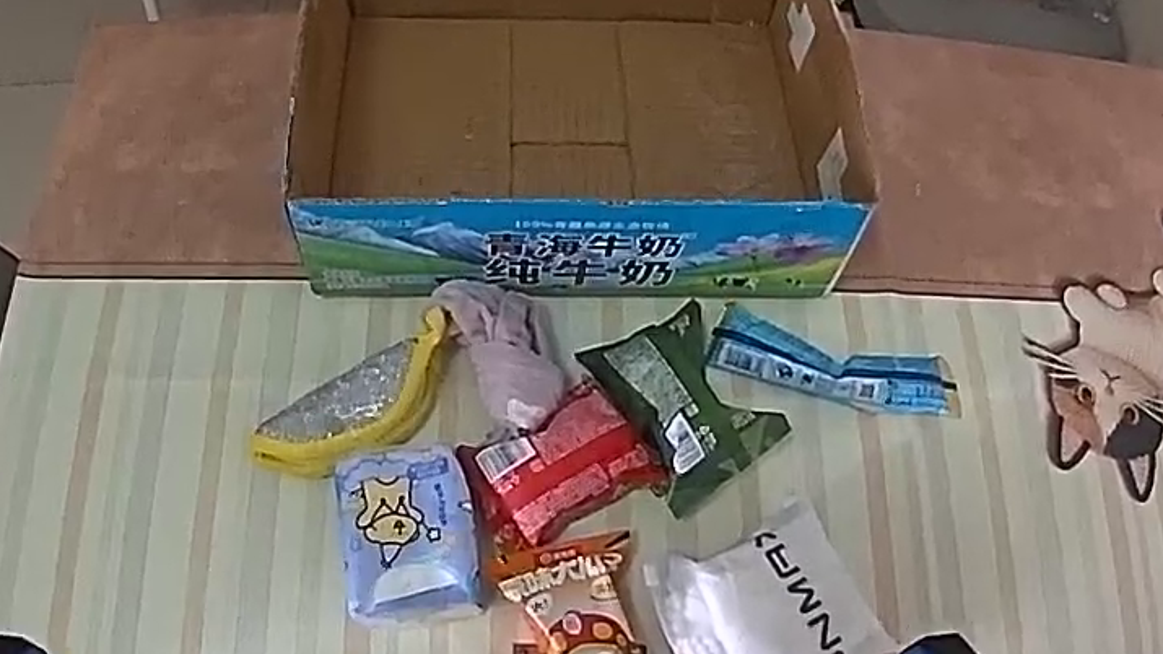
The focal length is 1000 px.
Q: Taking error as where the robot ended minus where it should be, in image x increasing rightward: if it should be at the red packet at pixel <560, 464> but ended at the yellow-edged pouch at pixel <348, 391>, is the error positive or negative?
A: negative
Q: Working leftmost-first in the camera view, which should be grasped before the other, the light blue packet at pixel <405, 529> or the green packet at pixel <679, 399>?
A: the light blue packet
